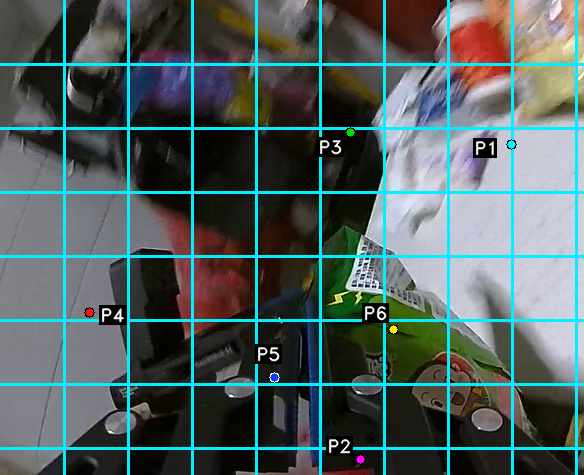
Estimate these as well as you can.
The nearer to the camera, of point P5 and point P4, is point P5.
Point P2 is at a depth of 6.8 centimeters.
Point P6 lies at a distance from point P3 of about 84.4 centimeters.
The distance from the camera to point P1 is 28.8 centimeters.
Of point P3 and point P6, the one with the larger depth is point P3.
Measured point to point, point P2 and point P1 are 31.1 centimeters apart.
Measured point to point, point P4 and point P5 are 129.0 centimeters apart.
